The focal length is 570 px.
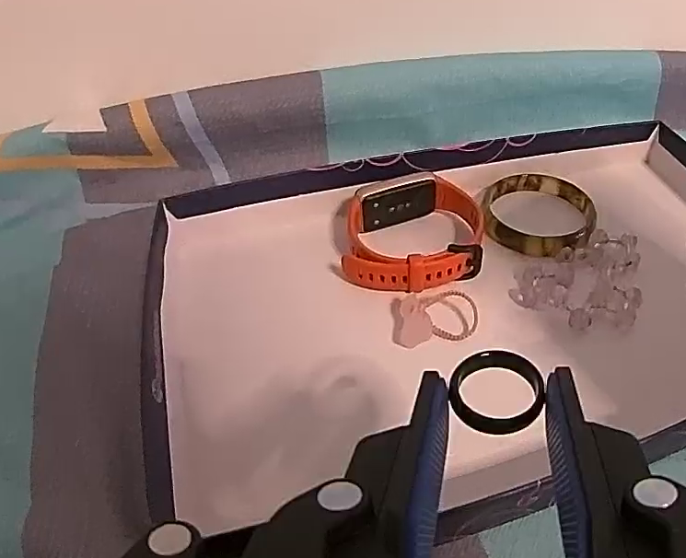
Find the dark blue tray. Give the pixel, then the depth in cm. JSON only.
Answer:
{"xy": [155, 295], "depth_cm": 23.6}

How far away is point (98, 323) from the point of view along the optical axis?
0.844 ft

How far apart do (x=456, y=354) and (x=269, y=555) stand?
0.548 feet

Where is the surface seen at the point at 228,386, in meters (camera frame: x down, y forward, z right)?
(0.043, 0.226, -0.048)

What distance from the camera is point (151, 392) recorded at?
0.643 feet

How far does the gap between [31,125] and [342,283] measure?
24.7 cm

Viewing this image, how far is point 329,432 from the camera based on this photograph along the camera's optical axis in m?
0.21

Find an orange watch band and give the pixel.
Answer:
(411, 239)

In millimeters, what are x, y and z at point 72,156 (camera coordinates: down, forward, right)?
(-74, 332, -180)

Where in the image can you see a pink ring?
(429, 318)

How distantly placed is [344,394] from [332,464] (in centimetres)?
3.1

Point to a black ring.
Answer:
(495,405)

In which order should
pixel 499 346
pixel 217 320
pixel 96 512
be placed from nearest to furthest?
pixel 96 512 < pixel 499 346 < pixel 217 320

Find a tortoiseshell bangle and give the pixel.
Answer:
(537, 221)

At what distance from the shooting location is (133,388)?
0.751ft

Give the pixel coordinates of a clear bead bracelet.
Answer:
(581, 290)

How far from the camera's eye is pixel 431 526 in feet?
0.28

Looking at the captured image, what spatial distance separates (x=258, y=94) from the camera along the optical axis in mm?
335

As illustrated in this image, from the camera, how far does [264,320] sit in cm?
25.0

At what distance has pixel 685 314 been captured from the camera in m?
0.23

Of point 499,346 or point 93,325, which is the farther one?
point 93,325

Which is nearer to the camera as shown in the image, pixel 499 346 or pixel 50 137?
pixel 499 346

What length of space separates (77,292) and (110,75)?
14.1 cm
